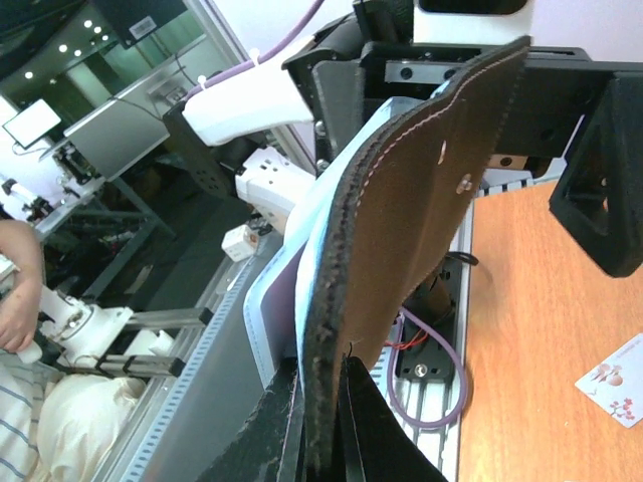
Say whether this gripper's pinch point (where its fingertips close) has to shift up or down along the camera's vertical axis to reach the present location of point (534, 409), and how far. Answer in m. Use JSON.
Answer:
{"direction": "down", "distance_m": 0.135}

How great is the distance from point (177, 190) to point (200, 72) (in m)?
3.478

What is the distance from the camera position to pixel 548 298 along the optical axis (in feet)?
1.508

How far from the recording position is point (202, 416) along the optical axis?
2.018 feet

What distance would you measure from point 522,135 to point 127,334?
0.973m

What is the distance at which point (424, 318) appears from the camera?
0.491 metres

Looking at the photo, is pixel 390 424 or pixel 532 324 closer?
pixel 390 424

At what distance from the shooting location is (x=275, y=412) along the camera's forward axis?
0.066 metres

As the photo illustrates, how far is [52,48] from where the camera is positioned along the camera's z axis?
12.072ft

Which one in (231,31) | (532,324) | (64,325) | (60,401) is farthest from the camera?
(64,325)

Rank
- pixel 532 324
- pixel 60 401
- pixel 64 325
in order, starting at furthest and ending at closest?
1. pixel 64 325
2. pixel 60 401
3. pixel 532 324

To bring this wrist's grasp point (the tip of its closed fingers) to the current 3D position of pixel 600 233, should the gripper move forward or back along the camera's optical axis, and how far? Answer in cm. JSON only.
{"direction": "forward", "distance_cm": 4.7}

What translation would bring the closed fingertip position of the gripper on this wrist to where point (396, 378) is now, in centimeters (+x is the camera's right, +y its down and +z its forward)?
(9.5, 13.8, 38.9)

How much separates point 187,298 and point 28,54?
2861mm

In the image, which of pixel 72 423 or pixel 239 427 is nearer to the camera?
pixel 239 427

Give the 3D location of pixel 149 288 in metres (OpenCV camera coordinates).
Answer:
(-1.367, 0.408, 3.175)

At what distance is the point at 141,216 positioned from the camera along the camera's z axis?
11.944ft

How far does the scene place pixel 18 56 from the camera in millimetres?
3527

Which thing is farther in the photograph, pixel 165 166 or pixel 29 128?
pixel 165 166

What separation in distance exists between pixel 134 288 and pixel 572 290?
342.8 centimetres

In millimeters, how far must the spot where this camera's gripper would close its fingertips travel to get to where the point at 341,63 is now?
132

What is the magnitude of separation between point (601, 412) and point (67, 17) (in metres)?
4.843

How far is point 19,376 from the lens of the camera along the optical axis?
0.839 metres

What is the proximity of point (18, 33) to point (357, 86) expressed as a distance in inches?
183.17

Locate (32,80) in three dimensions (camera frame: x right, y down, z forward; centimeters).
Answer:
(-263.0, -144.7, 359.1)

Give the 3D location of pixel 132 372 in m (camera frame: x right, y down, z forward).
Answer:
(-0.374, 0.268, 0.785)

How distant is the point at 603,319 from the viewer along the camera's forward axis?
0.410m
